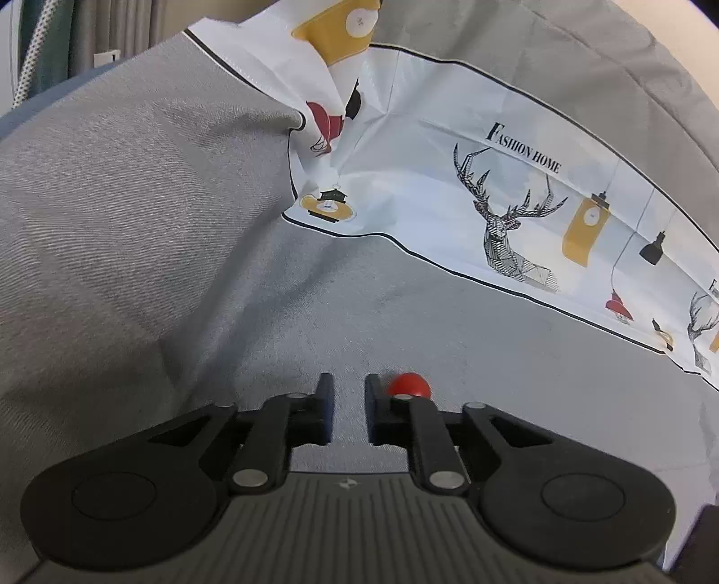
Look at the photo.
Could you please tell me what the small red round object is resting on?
The small red round object is resting on the grey fabric.
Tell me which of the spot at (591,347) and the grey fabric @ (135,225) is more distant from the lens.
the spot at (591,347)
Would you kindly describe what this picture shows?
A black two-fingered gripper is held over a grey fabric surface with a small red round object on it, and behind it is a white printed band of fabric decorated with deer and hanging lamps.
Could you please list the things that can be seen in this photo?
In view are a black gripper, a small red round object, grey fabric, and a white fabric band printed with deer, lamps and the words "Fashion Home".
